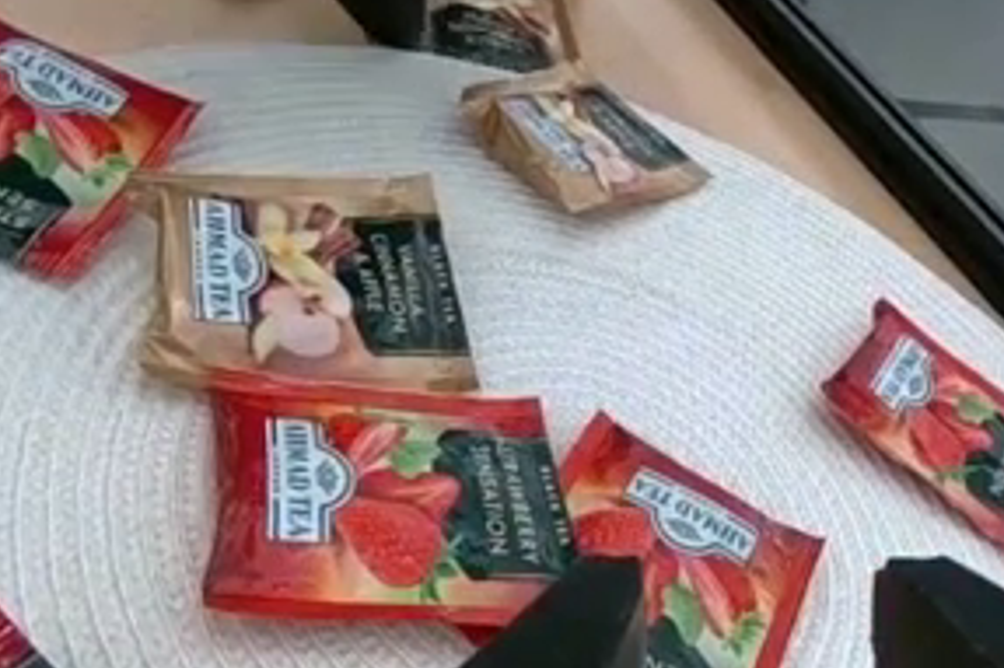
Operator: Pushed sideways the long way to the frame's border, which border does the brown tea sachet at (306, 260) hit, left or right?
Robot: Right.
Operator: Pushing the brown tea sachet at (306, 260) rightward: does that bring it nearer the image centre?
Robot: Yes.
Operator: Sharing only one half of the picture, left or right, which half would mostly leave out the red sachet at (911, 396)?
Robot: Left.
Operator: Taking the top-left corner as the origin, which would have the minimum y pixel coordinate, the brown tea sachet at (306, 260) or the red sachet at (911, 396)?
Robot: The brown tea sachet.
